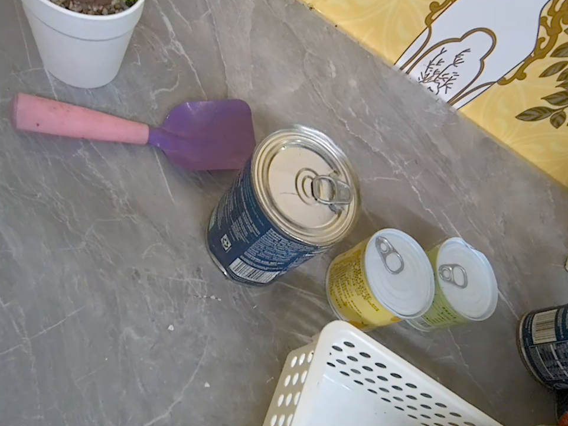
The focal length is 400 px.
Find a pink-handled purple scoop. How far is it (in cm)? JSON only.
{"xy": [137, 130], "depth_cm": 33.7}
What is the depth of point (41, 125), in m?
0.30
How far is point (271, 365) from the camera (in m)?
0.34
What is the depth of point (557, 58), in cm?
50.3
